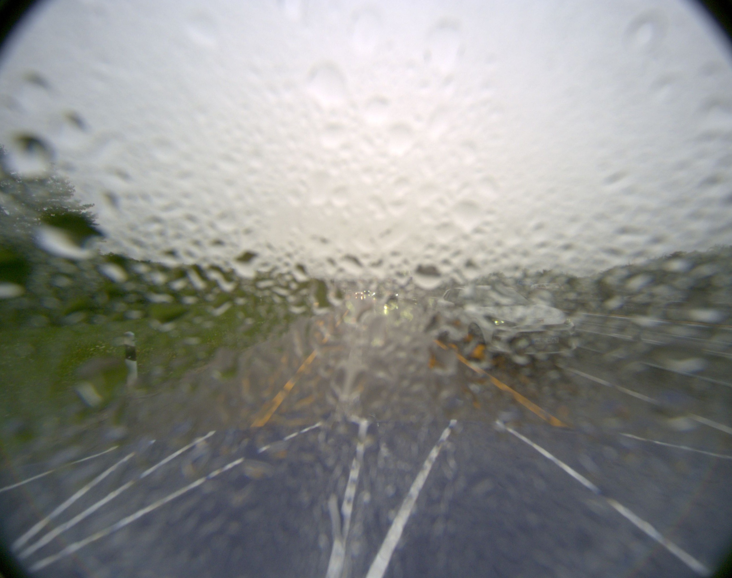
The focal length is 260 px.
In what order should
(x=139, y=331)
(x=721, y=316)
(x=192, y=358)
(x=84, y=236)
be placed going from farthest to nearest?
(x=84, y=236) > (x=139, y=331) > (x=721, y=316) > (x=192, y=358)

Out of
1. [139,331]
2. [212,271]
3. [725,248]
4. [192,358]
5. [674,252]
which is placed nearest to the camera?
[192,358]

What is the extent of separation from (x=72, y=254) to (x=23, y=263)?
2.33 m

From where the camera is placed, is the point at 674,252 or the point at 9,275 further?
the point at 674,252

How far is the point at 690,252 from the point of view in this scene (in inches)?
1383

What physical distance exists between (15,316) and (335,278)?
113 ft

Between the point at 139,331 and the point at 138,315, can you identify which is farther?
the point at 138,315

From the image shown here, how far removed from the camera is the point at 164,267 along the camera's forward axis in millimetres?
42050

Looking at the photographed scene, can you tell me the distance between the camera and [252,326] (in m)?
13.0

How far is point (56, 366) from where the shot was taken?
665 centimetres

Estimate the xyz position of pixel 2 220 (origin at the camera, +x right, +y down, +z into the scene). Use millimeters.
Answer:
(-21533, -4185, 15187)

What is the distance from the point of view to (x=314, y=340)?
8966 mm

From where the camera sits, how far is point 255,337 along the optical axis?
31.4 ft

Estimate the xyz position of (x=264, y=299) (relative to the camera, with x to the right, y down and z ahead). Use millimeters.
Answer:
(-18263, 1359, 45478)

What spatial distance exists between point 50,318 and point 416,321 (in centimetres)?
1950

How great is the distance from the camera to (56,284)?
46.5ft

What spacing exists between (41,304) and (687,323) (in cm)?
3001

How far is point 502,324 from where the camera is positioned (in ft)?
19.1

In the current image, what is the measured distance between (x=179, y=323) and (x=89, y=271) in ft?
20.8

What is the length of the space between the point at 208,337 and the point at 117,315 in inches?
570

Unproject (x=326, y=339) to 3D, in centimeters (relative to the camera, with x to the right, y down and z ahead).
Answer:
(-143, 167, 904)

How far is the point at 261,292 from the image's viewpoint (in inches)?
2000

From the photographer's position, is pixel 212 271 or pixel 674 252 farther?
pixel 212 271
